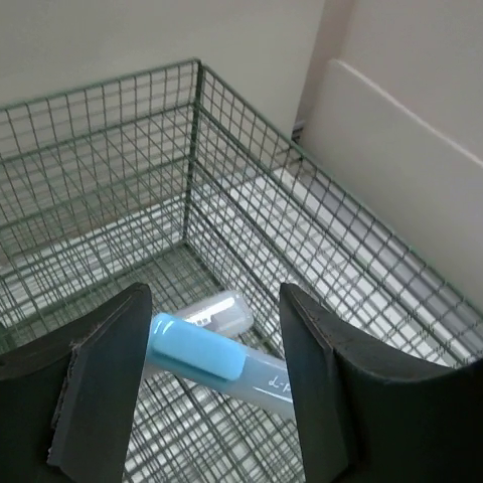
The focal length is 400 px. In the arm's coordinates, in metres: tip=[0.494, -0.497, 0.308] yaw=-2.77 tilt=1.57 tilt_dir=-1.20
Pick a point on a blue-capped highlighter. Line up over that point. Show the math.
Blue-capped highlighter: pixel (182, 347)
Spot straight below the gripper: (204, 334)
Gap right in the image ~ -0.009 m
Gap up in the image ~ -0.013 m
Image right, in the arm's axes = (cos(yaw), sin(yaw)) = (cos(-2.77), sin(-2.77)) = (-0.932, -0.363)
Image up, in the arm's axes = (-sin(yaw), cos(yaw)) = (0.363, -0.932)
Move = gap right * image right + gap up * image up = -0.009 * (-0.932, -0.363) + (-0.013) * (0.363, -0.932) = (0.004, 0.015) m
Target = tip + move = (0.494, -0.497) + (0.004, 0.015) = (0.498, -0.482) m
Distance to move = sqrt(0.004**2 + 0.015**2) = 0.016 m
Lined up before moving (within 0.02 m)? 0.016 < 0.02, so yes
